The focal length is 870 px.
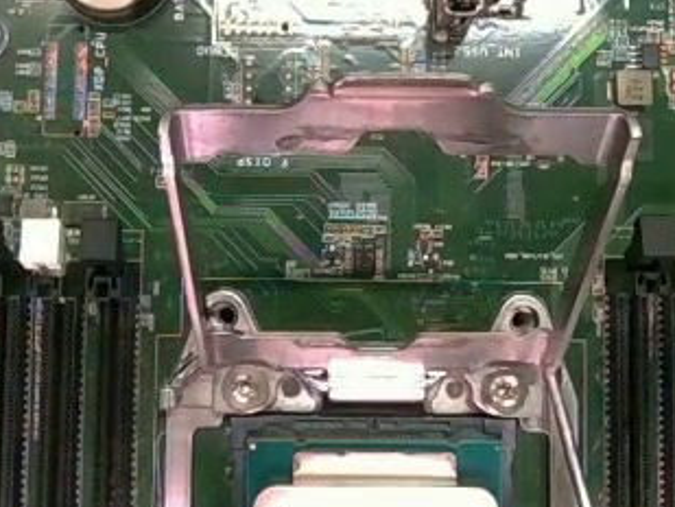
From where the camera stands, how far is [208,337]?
160 mm

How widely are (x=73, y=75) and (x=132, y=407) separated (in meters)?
0.06

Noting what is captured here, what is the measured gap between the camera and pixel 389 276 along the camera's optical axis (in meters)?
0.16

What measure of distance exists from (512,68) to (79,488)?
0.369ft

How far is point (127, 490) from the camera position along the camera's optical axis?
0.521 feet

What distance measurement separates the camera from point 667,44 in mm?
166

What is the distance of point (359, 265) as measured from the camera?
0.16m

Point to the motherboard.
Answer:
(350, 9)

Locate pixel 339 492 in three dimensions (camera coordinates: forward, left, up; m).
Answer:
(0.151, 0.000, -0.041)

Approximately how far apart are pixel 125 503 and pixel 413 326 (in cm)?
6.2

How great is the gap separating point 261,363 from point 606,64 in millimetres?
87

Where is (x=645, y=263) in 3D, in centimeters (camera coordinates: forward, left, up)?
(15.0, -5.3, -0.2)

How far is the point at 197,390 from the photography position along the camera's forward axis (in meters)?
0.16

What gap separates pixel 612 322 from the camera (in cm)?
16.2

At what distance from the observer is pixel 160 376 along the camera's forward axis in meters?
0.16
